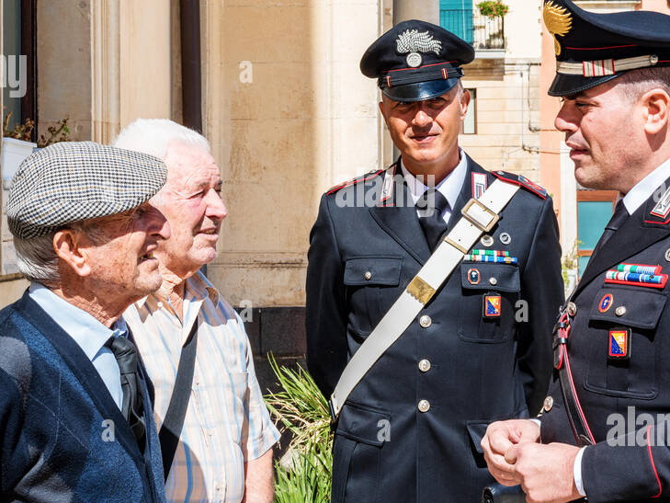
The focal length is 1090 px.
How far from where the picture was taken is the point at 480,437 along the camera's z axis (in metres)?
3.07

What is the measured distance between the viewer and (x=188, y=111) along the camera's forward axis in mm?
6861

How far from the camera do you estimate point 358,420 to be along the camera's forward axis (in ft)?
10.4

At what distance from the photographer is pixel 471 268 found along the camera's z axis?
3.16 meters

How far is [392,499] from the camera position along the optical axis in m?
3.05

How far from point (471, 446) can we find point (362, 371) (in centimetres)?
38

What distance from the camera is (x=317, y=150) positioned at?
23.7 ft

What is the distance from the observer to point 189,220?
2747 millimetres

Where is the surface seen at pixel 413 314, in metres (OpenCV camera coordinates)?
(0.23, 0.18, 3.14)

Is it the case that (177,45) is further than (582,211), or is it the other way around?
(582,211)

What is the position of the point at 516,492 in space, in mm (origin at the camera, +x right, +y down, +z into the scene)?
(474, 630, 2839)

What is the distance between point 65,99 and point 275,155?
211cm

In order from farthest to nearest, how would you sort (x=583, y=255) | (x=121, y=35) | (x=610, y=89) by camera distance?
(x=583, y=255) → (x=121, y=35) → (x=610, y=89)

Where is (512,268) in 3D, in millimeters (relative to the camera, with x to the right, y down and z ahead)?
(525, 49, 3199)

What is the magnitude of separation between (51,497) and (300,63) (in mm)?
5528

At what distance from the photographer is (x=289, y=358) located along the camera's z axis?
7.04 m

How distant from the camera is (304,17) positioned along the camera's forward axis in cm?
721

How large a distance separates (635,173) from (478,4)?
25435mm

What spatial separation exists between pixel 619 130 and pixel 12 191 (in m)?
1.24

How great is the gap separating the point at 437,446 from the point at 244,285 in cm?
425

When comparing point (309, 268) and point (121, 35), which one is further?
point (121, 35)

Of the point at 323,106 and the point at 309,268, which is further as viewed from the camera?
the point at 323,106

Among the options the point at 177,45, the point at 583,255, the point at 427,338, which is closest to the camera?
the point at 427,338
